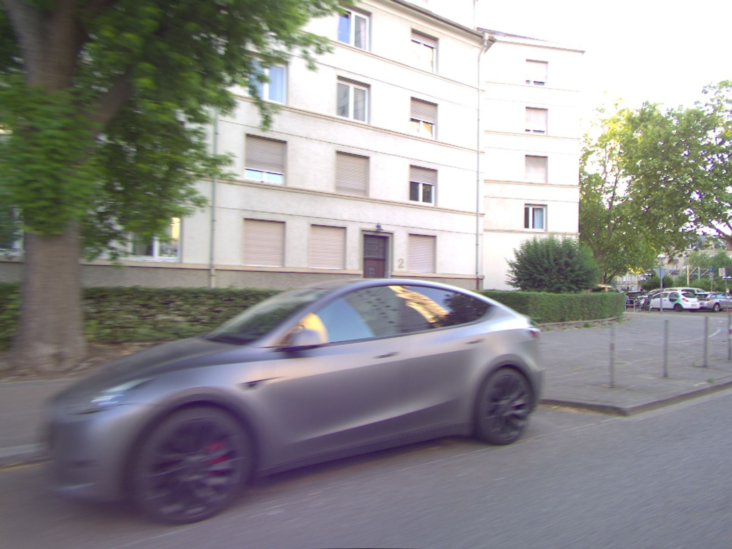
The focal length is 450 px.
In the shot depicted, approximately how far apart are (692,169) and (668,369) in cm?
2964

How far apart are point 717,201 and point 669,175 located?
3.59 meters

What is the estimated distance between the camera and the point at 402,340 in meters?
3.88

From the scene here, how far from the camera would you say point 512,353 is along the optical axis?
4474 mm

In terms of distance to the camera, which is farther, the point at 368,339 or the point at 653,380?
the point at 653,380

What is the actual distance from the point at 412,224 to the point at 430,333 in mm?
16693

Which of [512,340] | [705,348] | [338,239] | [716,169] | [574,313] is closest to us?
[512,340]

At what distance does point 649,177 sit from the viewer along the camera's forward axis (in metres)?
32.9

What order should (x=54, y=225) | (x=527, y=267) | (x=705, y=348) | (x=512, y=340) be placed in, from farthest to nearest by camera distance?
(x=527, y=267)
(x=705, y=348)
(x=54, y=225)
(x=512, y=340)

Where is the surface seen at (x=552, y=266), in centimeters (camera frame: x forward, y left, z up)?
(1947, -810, 33)

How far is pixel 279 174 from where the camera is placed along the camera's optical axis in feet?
57.5

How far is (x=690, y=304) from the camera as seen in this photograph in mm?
31955

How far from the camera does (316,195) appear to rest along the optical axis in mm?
18047

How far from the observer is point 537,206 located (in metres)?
29.7

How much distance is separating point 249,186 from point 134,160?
8.69 metres

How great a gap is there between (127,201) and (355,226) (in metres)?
10.8

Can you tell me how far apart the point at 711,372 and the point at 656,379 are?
1536 millimetres

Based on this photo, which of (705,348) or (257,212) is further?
(257,212)

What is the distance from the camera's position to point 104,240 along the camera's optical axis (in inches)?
364

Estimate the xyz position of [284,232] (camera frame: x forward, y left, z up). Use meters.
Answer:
(17.37, 3.14, 1.57)

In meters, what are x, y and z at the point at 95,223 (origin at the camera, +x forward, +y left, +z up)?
(8.62, 5.13, 0.93)

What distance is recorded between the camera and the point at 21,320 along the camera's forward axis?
658cm

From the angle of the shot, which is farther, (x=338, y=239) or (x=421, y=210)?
(x=421, y=210)
